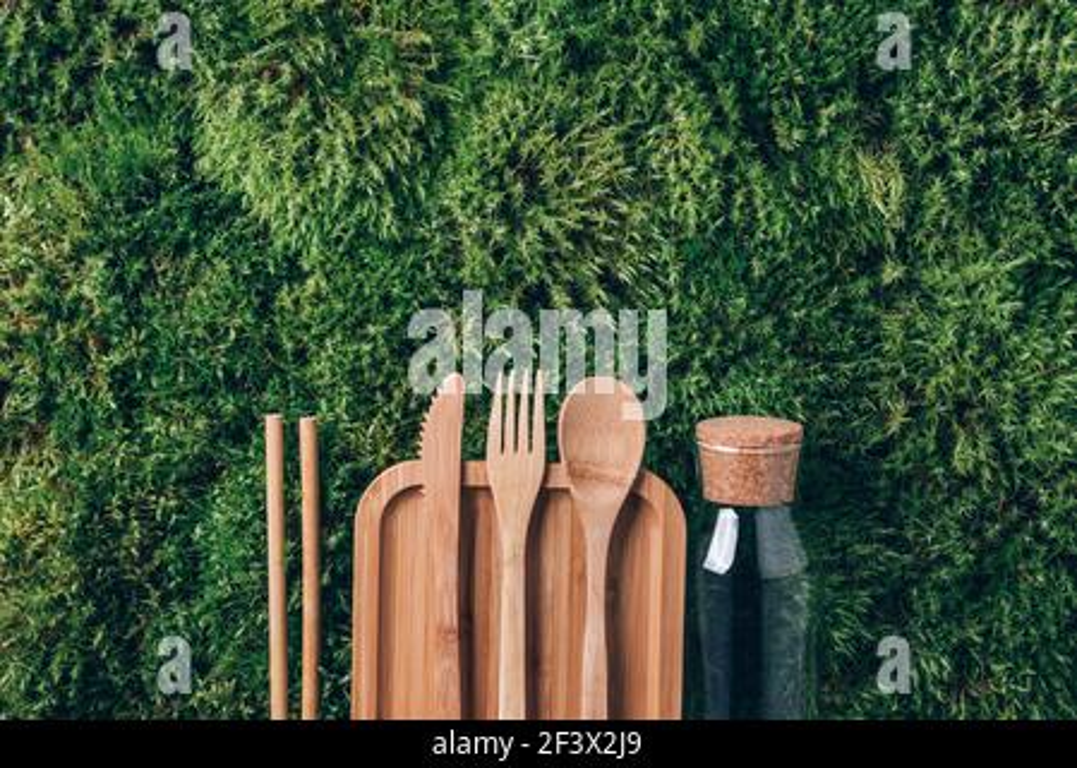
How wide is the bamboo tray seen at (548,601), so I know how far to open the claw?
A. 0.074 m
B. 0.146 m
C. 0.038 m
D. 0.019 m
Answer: B
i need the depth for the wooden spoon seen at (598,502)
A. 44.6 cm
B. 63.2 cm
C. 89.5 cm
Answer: C
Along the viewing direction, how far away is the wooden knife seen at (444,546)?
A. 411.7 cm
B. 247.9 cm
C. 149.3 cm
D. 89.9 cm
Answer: D
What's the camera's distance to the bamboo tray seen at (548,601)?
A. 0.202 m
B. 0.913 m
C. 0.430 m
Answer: B
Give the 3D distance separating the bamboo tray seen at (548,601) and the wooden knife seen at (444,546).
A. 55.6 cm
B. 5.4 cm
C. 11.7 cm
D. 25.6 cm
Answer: B
